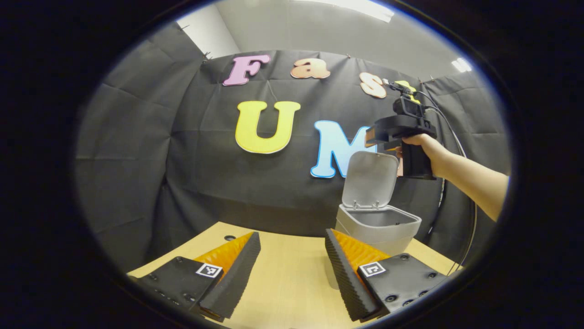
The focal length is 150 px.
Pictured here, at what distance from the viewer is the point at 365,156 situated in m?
0.511

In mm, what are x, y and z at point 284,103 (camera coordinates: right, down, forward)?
(-38, -435, 776)

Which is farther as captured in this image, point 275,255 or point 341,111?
point 341,111

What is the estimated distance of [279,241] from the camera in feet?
2.298

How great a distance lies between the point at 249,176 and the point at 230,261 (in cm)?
73.7

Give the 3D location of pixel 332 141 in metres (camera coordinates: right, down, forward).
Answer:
(0.224, -0.166, 0.755)

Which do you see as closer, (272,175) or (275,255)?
(275,255)

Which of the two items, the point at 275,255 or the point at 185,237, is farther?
the point at 185,237

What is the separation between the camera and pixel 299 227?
793 millimetres

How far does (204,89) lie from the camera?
0.818 meters

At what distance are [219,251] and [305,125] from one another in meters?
0.786

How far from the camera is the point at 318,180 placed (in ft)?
2.552

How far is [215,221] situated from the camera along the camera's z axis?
32.62 inches

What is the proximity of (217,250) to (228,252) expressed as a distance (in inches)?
0.40

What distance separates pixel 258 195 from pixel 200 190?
0.409m

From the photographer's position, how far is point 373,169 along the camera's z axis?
0.520 meters

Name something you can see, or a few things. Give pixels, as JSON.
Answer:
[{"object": "wooden table", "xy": [283, 292]}, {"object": "cable", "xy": [459, 145]}, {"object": "grey desktop bin", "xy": [378, 227]}]

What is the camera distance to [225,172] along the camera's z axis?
801 millimetres
